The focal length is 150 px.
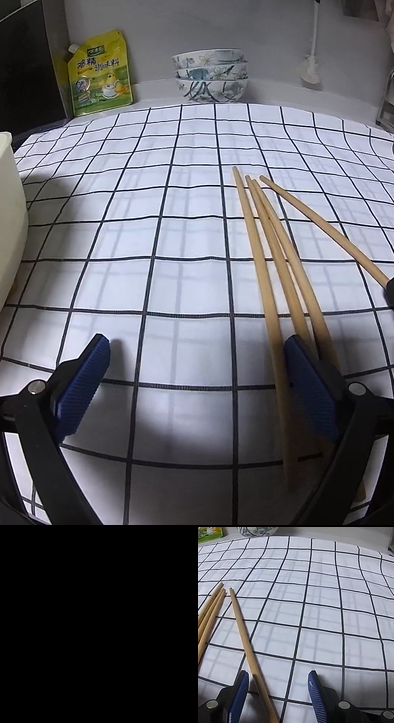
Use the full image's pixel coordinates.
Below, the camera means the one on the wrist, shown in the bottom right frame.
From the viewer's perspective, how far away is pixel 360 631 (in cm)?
16.2

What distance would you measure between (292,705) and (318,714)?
0.114 feet

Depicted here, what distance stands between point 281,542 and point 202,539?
33.7 centimetres

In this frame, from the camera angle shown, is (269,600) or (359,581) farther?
(359,581)

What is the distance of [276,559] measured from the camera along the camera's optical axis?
10.46 inches

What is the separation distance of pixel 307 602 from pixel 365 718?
14.8 cm

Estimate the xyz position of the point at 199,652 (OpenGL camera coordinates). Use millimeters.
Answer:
(-98, -27, -133)

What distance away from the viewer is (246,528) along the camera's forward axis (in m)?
0.299

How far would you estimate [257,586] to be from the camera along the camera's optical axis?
0.210 m

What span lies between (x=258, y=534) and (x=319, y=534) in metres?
0.180

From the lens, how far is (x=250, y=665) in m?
0.131

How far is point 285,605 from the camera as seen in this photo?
185 mm

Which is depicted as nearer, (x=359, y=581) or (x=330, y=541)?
(x=359, y=581)

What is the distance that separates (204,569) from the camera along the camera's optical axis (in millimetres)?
254

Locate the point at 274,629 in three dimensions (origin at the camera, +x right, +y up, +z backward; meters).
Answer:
(-0.023, -0.005, -0.160)

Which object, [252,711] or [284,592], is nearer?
[252,711]

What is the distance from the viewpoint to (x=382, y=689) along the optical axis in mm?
119

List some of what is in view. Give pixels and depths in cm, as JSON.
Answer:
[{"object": "single chopstick", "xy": [252, 654], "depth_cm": 13.9}]
